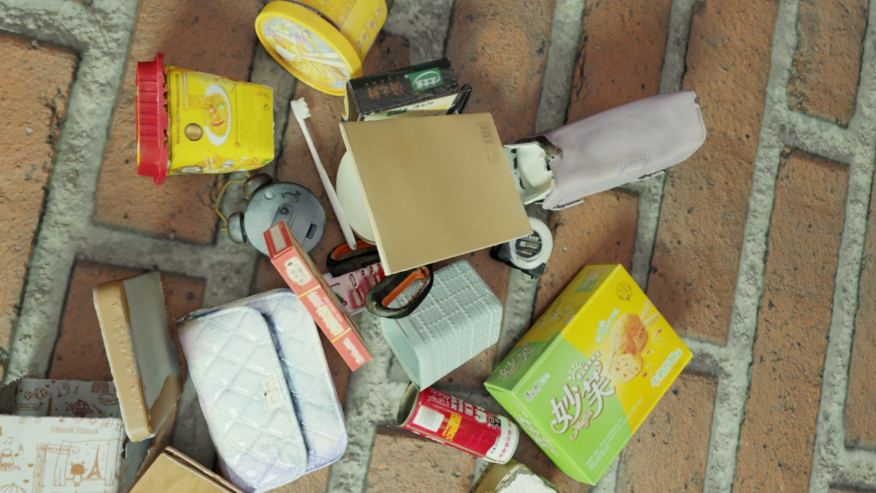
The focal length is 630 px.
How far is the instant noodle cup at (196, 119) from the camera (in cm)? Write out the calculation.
Opposite edges: (135, 119), (273, 119)
Real span ~ 13.9 cm
Span in the image = 273 - 135 = 138 px
Depth = focal length * real span / span in the image = 630 * 13.9 / 138 = 63.5 cm
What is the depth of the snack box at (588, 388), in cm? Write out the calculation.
Opposite edges: (649, 301), (530, 438)
Real span ~ 21.5 cm
Span in the image = sqrt((649 - 530)**2 + (438 - 301)**2) = 181 px
Depth = focal length * real span / span in the image = 630 * 21.5 / 181 = 74.8 cm
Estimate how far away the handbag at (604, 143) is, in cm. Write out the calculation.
Opposite edges: (514, 183), (703, 118)
Real span ~ 23.0 cm
Span in the image = sqrt((703 - 514)**2 + (183 - 118)**2) = 200 px
Depth = focal length * real span / span in the image = 630 * 23.0 / 200 = 72.5 cm
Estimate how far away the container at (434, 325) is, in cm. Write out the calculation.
Opposite edges: (393, 354), (491, 290)
Real span ~ 12.7 cm
Span in the image = sqrt((491 - 393)**2 + (354 - 290)**2) = 117 px
Depth = focal length * real span / span in the image = 630 * 12.7 / 117 = 68.4 cm
